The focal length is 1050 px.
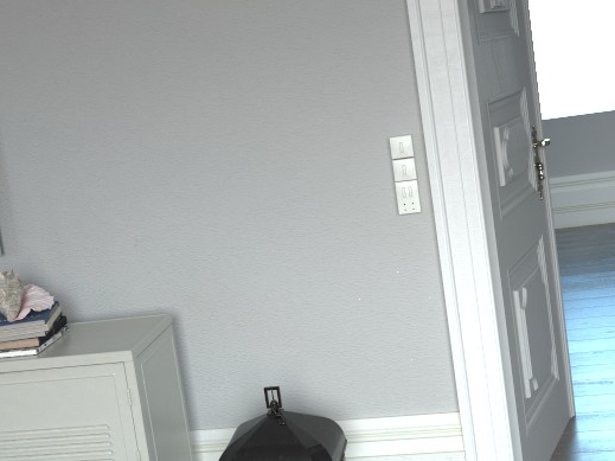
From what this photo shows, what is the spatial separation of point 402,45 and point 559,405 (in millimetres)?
1532

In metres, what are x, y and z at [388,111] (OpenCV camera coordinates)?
(0.22, -0.33, 2.96)

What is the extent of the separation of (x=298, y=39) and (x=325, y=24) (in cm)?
9

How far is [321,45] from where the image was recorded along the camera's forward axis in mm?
2951

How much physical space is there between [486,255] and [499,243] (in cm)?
20

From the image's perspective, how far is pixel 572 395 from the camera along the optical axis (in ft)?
12.9

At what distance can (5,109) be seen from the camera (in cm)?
311

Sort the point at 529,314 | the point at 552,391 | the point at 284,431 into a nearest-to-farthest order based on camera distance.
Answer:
the point at 284,431 → the point at 529,314 → the point at 552,391

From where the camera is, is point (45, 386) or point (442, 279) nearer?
point (45, 386)

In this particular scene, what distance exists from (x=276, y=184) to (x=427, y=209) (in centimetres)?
43

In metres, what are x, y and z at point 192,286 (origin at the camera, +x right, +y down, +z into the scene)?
(-0.34, 0.17, 3.13)

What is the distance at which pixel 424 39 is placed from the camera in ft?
9.46

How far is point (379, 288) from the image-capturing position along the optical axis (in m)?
3.05

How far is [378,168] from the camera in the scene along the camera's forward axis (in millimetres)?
2990

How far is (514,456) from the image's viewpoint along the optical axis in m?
3.24

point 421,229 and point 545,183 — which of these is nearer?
point 421,229

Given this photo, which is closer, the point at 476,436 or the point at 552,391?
the point at 476,436

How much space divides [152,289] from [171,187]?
32cm

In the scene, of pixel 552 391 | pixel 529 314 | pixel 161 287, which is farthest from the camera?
pixel 552 391

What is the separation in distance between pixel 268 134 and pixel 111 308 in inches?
28.5

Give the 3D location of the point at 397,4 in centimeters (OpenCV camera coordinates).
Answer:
(25, -62, 290)

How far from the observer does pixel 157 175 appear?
3.08m

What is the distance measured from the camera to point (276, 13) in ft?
9.69
